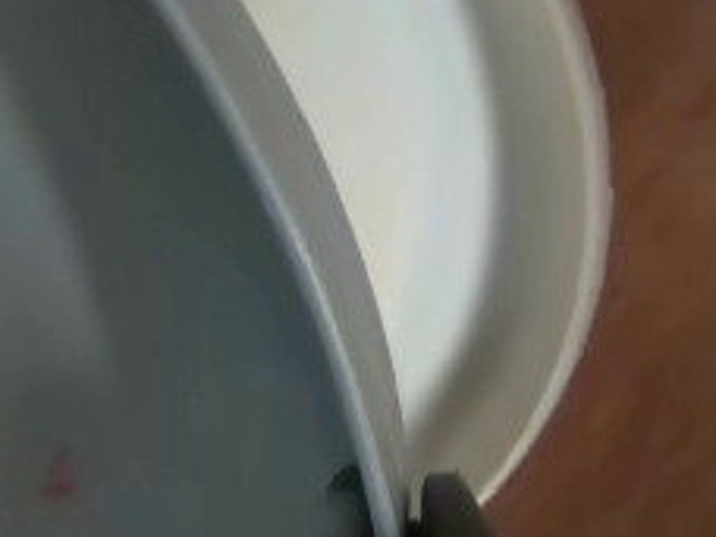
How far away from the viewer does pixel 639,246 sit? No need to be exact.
Roughly 21 cm.
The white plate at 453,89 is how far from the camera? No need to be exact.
Roughly 20 cm.
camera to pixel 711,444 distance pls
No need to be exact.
Roughly 22 cm.
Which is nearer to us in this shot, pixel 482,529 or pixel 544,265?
Pixel 482,529.
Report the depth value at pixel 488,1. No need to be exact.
Roughly 19 cm.
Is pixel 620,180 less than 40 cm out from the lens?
Yes.
